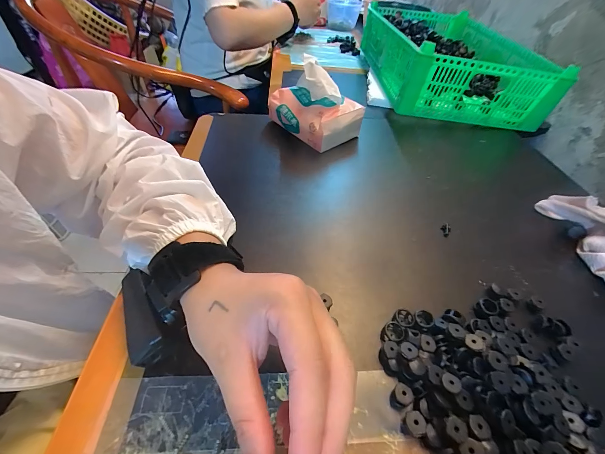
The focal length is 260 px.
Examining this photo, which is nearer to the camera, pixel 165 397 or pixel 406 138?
pixel 165 397

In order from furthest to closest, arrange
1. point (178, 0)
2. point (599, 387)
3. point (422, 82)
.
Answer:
point (178, 0), point (422, 82), point (599, 387)

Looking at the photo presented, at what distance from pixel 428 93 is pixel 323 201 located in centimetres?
32.0

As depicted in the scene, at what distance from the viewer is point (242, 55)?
2.759 ft

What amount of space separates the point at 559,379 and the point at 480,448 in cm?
9.8

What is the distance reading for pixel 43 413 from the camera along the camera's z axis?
0.797 ft

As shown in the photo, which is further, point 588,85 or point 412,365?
point 588,85

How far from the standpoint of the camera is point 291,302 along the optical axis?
134 millimetres

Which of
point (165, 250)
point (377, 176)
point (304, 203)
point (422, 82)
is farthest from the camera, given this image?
point (422, 82)

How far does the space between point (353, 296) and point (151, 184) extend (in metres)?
0.208

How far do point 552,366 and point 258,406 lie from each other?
0.772ft

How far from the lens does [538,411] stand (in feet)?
0.568

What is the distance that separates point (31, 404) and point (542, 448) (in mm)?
415

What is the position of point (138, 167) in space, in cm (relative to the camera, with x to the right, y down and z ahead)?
(-15.3, -5.6, 24.2)

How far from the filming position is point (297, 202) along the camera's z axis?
0.334 meters

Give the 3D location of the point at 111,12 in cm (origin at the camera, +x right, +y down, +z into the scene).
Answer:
(-101.3, -114.1, 137.6)

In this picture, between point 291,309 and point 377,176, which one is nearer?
point 291,309

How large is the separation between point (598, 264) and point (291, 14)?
841 mm

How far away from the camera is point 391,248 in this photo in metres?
0.292

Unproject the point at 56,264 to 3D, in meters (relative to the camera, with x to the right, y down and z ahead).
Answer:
(-0.225, 0.034, 0.237)

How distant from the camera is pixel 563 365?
20.7 cm

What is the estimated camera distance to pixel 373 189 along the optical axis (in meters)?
0.365

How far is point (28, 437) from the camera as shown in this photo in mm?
228
